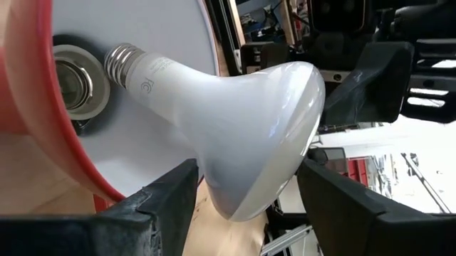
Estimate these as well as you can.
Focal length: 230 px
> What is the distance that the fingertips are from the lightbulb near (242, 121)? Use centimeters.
approx. 2.7 centimeters
